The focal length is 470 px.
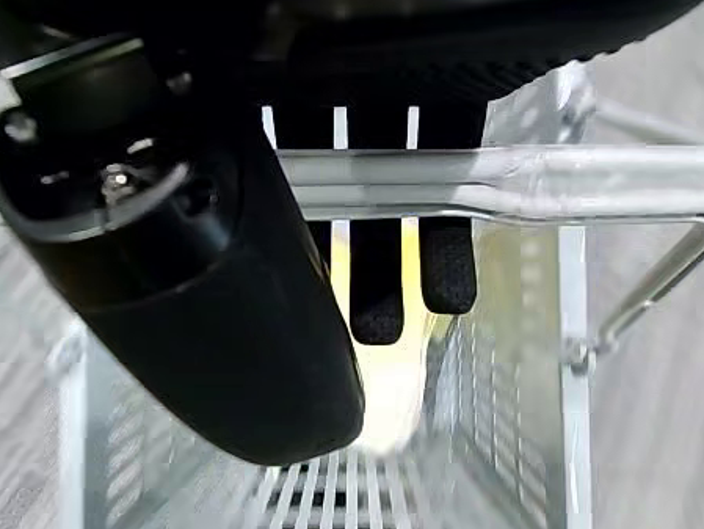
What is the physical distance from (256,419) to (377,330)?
59mm

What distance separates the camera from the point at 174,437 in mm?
298

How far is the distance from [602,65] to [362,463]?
78.1 cm

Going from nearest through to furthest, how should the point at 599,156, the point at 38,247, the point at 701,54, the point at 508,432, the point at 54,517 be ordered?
the point at 38,247, the point at 599,156, the point at 508,432, the point at 54,517, the point at 701,54

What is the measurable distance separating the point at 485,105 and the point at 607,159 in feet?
0.09

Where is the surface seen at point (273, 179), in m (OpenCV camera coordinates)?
(-0.010, -0.011, 0.062)

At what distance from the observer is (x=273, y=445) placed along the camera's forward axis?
81 millimetres

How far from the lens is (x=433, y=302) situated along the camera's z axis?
12.8cm

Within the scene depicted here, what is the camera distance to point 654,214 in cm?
11.0

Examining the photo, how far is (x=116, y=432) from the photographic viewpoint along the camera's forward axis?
0.837 ft

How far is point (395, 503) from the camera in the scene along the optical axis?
0.33m

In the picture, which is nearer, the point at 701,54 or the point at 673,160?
the point at 673,160

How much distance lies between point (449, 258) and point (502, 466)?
0.23 m

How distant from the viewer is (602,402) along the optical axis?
2.004 ft

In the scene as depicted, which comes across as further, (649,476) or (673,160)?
(649,476)

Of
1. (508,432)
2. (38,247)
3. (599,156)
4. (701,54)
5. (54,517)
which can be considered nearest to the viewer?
(38,247)

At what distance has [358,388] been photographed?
0.300 ft

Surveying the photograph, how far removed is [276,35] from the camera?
0.05 metres

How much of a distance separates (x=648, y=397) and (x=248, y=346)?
2.269 ft

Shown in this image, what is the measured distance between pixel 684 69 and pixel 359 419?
0.97 metres

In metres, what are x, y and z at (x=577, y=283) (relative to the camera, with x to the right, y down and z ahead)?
(0.103, 0.008, 0.219)

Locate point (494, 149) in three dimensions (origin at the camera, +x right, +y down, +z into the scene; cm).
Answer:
(2.9, -2.4, 9.8)
